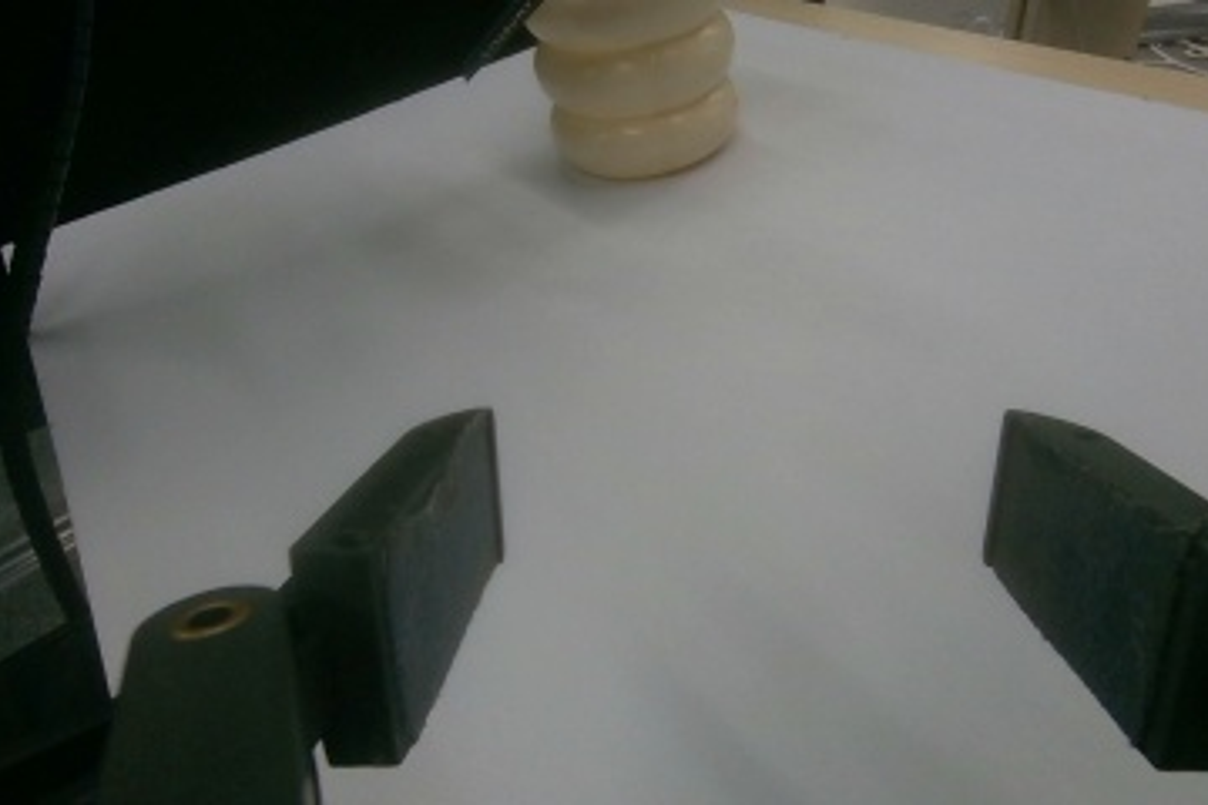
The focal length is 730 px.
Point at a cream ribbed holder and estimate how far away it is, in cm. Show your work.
Position in the image: (632, 55)
Endpoints: (545, 88), (733, 88)
Size in pixels = 733 − 545 = 188 px
True size ≈ 9.5 cm
Distance from the camera = focal length × true size ÷ size in pixels = 730 × 9.5 ÷ 188 = 36.9 cm
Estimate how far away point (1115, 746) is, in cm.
16.4
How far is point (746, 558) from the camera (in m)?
0.212
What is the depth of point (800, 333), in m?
0.280
